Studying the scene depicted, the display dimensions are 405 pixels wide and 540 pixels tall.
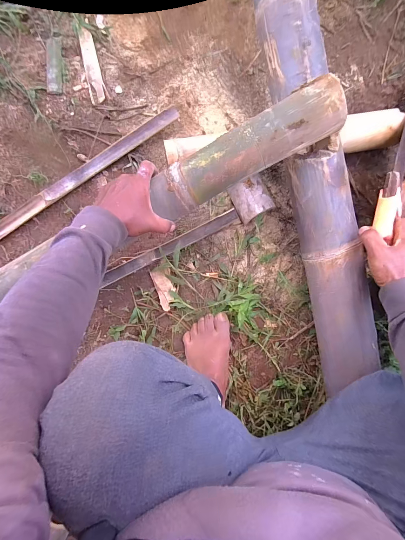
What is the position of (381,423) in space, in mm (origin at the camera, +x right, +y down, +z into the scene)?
(257, 221, 388)

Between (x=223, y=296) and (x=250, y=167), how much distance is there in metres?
0.28

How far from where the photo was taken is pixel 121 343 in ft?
0.89

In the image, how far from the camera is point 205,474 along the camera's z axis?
25.0 cm

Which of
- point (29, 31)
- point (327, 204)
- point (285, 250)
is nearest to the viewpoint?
point (327, 204)

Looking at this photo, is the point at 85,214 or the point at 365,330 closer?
the point at 85,214

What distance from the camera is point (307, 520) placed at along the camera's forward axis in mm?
213

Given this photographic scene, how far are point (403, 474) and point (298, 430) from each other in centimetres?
13.5

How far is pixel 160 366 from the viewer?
268 millimetres

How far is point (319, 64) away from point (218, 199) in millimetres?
294

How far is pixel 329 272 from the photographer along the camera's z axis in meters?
0.46

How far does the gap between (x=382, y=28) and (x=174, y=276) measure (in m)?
0.75

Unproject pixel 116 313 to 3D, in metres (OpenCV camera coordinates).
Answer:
(-0.199, 0.102, 0.626)

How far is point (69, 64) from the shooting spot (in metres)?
0.68

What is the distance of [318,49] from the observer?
0.43 metres

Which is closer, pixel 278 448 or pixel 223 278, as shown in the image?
pixel 278 448

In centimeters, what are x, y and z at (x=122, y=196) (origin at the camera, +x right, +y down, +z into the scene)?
(-12.2, -11.2, 41.1)

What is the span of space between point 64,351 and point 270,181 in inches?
21.06

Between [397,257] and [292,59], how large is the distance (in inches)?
13.76

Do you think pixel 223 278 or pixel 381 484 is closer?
pixel 381 484

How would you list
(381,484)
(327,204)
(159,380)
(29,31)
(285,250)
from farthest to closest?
(29,31), (285,250), (327,204), (381,484), (159,380)

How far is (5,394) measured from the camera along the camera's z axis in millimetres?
221

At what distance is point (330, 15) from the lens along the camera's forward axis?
0.64 metres
